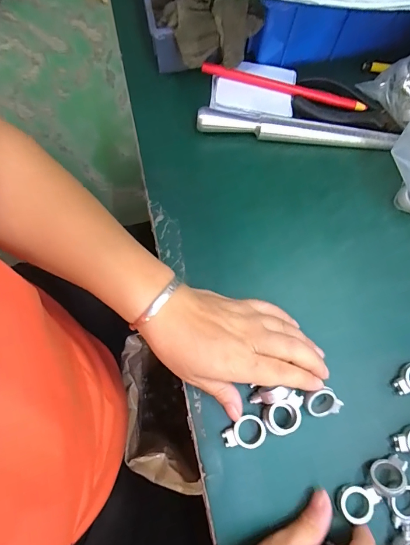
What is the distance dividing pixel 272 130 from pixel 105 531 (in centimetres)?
45.5

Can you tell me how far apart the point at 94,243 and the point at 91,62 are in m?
1.370

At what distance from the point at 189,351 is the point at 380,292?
193mm

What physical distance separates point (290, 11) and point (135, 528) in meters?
0.536

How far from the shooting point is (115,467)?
1.232 feet

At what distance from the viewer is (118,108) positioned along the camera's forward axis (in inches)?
47.91

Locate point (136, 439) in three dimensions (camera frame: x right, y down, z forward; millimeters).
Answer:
(-91, 222, 459)

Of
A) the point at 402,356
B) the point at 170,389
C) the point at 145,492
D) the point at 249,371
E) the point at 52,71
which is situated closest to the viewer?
the point at 249,371

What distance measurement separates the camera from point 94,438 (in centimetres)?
31.8

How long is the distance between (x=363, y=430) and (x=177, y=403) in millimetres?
554

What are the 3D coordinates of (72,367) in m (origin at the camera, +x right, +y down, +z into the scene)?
(-0.114, 0.082, 0.302)

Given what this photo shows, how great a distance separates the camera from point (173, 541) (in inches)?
15.49

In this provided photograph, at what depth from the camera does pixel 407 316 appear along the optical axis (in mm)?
327

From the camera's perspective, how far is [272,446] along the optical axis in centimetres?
28.8

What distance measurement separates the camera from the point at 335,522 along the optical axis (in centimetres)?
27.8

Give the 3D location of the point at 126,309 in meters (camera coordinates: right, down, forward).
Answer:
(-0.059, 0.028, 0.268)

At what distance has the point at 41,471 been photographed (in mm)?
206

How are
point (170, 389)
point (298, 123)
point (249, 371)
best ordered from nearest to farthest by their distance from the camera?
point (249, 371)
point (298, 123)
point (170, 389)

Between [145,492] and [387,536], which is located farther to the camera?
[145,492]

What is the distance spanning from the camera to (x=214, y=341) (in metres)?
0.262

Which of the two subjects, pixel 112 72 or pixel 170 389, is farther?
pixel 112 72

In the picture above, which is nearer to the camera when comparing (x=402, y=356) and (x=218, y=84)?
(x=402, y=356)

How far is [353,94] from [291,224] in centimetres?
14.8
